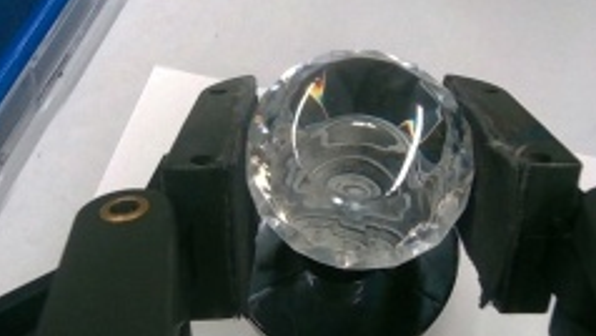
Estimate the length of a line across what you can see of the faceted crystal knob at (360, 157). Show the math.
Physical span ≈ 3.8 cm
Edge pixels: (360, 53), (360, 267)
Span in pixels = 267 − 53 = 214 px
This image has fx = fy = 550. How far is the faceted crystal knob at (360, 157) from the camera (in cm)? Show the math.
Distance from the camera = focal length × physical span ÷ span in pixels = 550 × 3.8 ÷ 214 = 9.8 cm
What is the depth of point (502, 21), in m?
0.192
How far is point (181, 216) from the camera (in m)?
0.079
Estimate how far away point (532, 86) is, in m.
0.179
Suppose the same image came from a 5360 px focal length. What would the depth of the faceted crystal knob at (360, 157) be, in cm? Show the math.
Distance from the camera = focal length × physical span ÷ span in pixels = 5360 × 3.8 ÷ 214 = 95.2 cm
